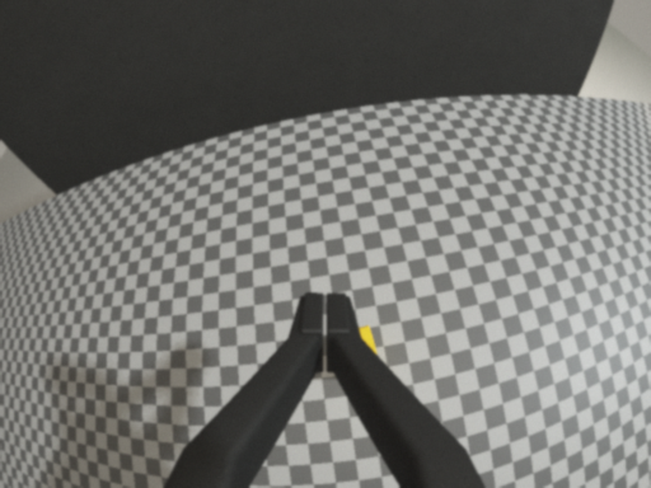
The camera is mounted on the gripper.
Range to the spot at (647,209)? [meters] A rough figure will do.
0.21m
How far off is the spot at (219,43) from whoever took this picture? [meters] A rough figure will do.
0.45m
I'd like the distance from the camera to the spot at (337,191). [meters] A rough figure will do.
0.26m
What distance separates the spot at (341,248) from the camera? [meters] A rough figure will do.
0.24m
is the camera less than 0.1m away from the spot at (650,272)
No
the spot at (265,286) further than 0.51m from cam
No
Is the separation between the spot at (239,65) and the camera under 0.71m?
Yes
